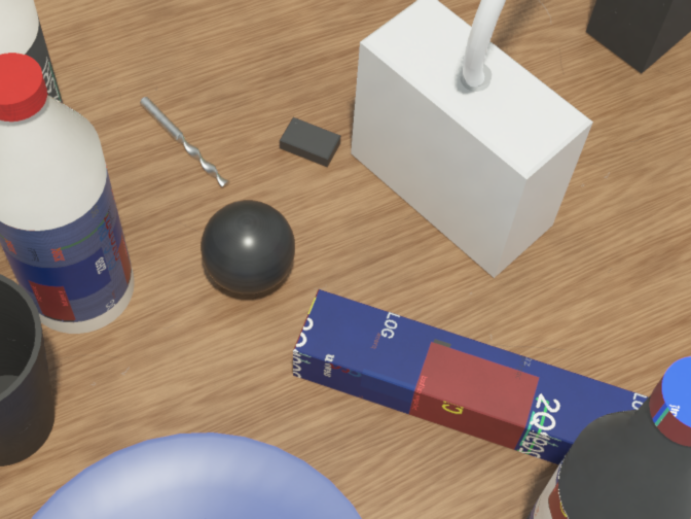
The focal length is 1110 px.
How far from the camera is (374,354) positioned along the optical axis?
0.631 meters

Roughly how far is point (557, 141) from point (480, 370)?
0.135 m

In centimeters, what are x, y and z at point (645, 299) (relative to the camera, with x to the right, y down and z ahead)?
(18.9, 2.5, 69.8)

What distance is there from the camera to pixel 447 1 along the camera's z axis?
814mm

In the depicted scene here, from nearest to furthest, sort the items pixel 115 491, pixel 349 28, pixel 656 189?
pixel 115 491, pixel 656 189, pixel 349 28

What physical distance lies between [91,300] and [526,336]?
261mm

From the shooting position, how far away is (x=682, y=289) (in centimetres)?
70.2

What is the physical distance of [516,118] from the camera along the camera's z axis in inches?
24.37

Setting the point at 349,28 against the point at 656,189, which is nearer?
the point at 656,189

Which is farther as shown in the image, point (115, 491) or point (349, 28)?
point (349, 28)

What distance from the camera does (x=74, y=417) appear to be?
644mm

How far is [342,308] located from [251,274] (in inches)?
2.24

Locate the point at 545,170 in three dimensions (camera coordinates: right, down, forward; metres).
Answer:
(0.111, -0.050, 0.618)

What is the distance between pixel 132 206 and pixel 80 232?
5.33 inches

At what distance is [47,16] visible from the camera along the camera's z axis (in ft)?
2.590

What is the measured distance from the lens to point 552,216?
2.310 feet

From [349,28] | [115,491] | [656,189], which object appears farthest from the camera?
[349,28]

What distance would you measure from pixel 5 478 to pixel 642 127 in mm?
470

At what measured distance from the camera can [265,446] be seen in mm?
621

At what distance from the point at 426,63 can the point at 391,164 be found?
3.55 inches

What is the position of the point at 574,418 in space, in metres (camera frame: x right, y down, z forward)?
(0.127, 0.089, 0.617)

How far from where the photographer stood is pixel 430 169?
674 mm
